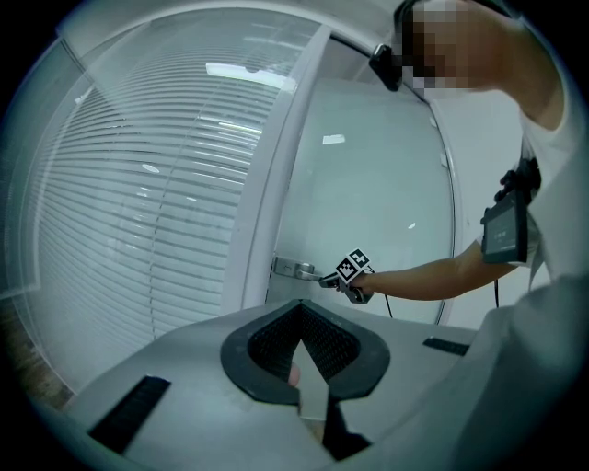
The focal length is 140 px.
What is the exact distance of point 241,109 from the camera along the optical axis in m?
0.222

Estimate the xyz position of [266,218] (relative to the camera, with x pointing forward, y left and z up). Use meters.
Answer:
(0.225, 0.048, 0.025)

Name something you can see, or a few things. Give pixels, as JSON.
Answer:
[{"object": "blinds", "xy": [139, 212]}]

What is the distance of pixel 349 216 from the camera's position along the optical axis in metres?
0.724

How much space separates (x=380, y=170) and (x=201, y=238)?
3.107ft

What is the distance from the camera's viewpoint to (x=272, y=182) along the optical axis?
0.225 meters

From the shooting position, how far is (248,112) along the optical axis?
226 millimetres

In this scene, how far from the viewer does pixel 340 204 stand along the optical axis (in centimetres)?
72.8

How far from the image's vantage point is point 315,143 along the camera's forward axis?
0.819 meters

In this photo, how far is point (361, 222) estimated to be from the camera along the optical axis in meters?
0.722

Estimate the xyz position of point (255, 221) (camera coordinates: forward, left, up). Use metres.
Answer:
(0.221, 0.066, 0.021)

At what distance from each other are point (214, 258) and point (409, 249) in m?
0.917

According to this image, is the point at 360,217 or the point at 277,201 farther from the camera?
the point at 360,217

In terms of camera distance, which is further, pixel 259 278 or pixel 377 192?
pixel 377 192

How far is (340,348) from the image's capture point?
0.063 meters

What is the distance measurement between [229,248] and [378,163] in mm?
936

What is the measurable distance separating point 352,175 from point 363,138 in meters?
0.305
